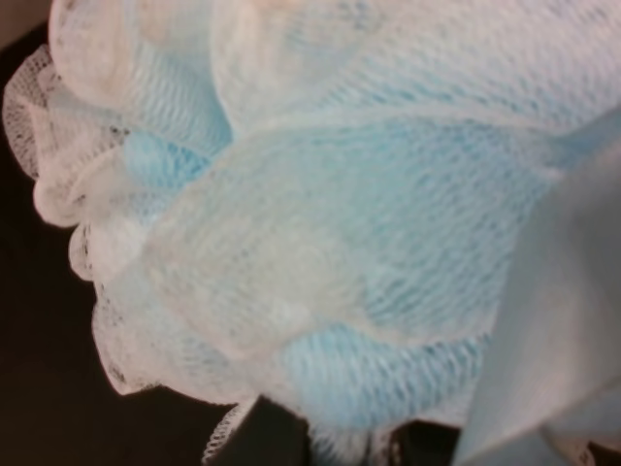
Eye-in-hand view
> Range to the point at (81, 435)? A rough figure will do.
Roughly 356 mm.
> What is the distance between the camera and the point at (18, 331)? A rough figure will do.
Estimated at 367 mm.
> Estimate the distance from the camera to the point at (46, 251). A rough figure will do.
373 mm or so.
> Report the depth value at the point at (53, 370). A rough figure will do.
The depth is 362 mm.
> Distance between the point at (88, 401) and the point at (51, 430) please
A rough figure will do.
I'd say 27 mm.
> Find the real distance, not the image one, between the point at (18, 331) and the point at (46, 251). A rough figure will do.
It comes to 51 mm.
